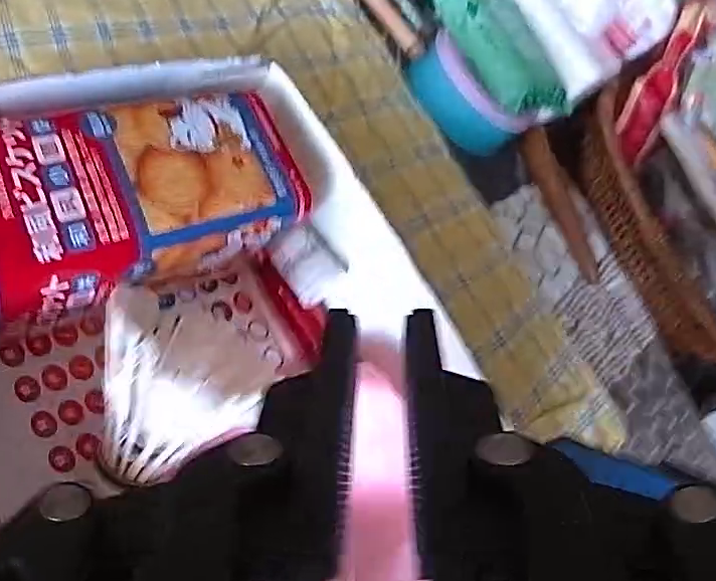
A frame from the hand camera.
camera depth of the spot at pixel (454, 313)	40 cm
depth to the spot at pixel (98, 196)	20 cm
the spot at pixel (104, 201) depth value	20 cm
distance between the spot at pixel (98, 196) and the spot at pixel (510, 306)	31 cm
